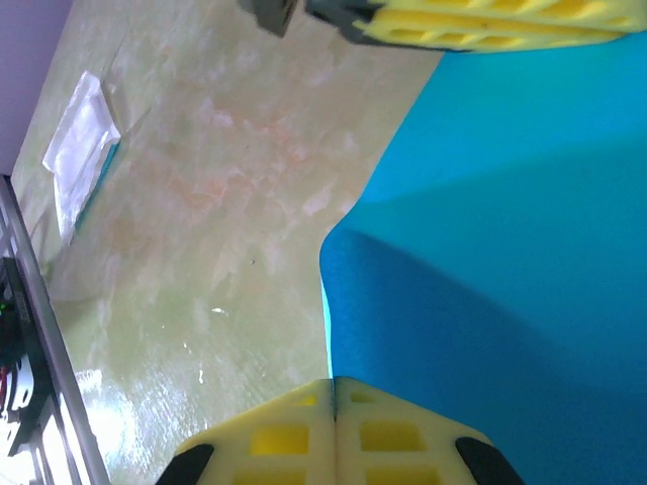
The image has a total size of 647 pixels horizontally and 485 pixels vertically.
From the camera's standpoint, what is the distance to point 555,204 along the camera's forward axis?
0.308 ft

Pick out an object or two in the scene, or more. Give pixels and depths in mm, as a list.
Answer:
- table (82,147): 307 mm

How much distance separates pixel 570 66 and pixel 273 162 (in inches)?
4.27

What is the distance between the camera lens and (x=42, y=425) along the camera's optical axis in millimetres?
275

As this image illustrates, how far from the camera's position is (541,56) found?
0.102 metres

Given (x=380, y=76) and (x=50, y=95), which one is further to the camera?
(x=50, y=95)

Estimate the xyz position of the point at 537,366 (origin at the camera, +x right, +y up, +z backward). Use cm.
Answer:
(4.9, -2.9, -9.1)

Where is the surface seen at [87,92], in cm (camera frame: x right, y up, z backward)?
(-20.3, 12.8, -33.0)

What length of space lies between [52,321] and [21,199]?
0.208m

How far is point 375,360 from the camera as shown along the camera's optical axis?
116mm

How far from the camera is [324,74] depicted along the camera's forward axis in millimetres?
156

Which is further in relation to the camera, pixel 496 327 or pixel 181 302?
pixel 181 302

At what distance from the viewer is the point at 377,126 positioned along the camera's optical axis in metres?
0.135

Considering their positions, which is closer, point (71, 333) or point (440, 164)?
point (440, 164)

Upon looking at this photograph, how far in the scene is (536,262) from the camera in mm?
94

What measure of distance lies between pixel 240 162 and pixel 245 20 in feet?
0.263

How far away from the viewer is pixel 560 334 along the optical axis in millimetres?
89
